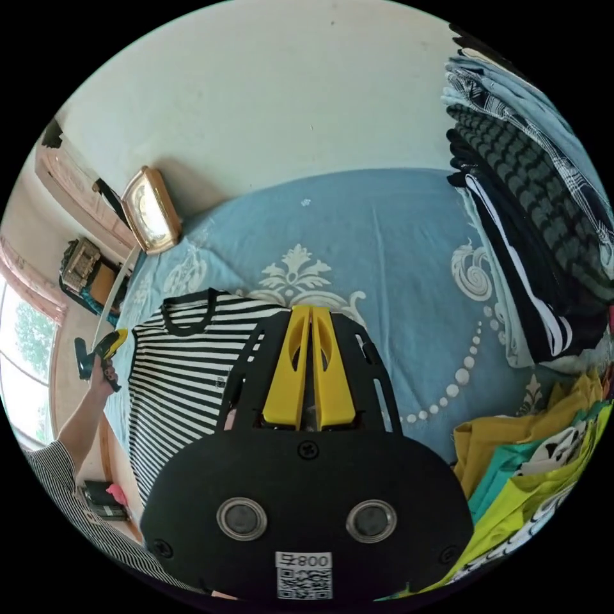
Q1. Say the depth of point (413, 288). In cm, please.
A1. I'd estimate 23.9 centimeters.

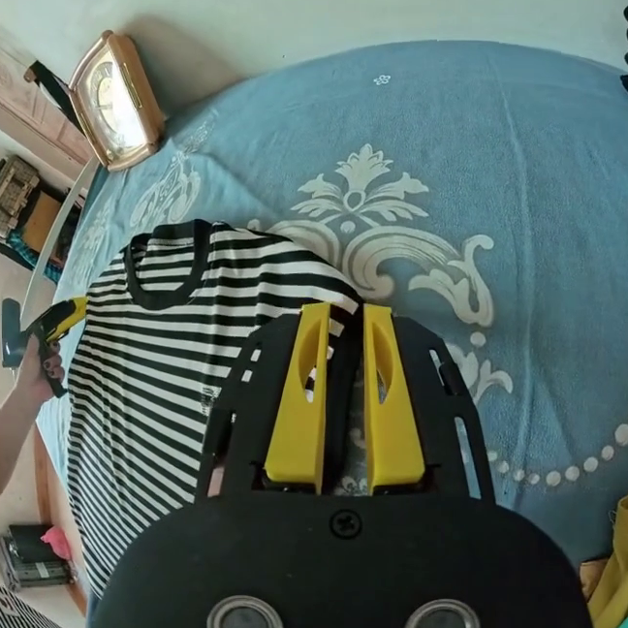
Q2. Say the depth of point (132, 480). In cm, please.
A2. I'd estimate 29.0 centimeters.

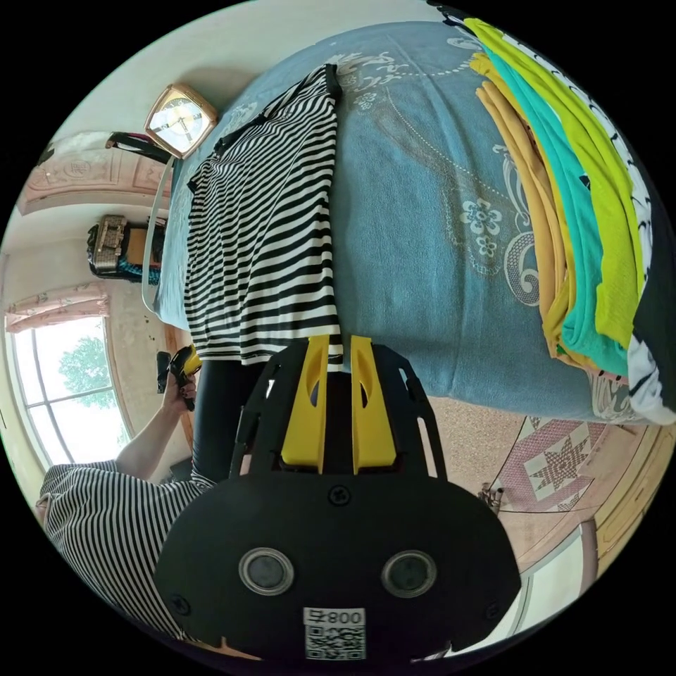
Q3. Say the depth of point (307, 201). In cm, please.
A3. I'd estimate 21.5 centimeters.

